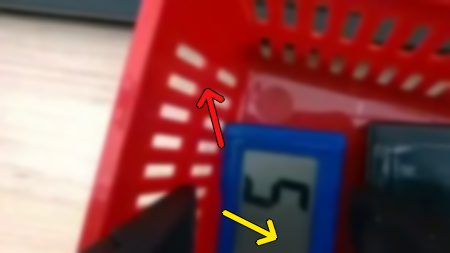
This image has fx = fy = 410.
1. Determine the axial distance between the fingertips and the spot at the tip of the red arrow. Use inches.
approx. 0.7 in
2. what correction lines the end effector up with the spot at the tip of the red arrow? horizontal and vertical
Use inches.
left 0.7 in, up 1.0 in
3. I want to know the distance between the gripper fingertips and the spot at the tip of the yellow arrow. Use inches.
approx. 0.4 in
